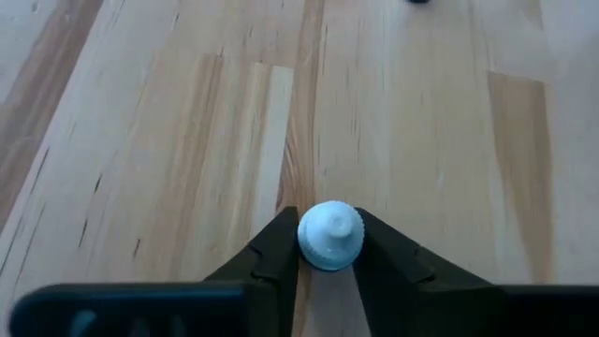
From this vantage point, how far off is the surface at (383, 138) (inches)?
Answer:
approximately 5.1 inches
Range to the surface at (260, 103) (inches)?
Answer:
approximately 5.0 inches
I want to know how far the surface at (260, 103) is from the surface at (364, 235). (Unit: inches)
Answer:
approximately 2.8 inches
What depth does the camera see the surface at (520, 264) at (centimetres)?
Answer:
approximately 11.9 centimetres
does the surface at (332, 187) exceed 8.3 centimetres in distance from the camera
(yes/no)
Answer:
yes
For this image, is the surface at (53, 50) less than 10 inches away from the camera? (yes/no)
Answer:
yes
